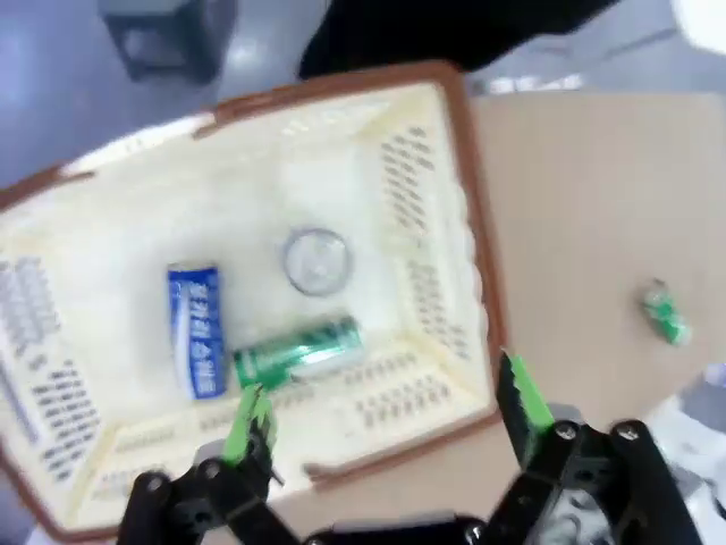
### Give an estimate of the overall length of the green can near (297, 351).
12.7cm

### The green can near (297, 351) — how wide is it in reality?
4.6cm

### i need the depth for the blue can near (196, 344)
36.7cm

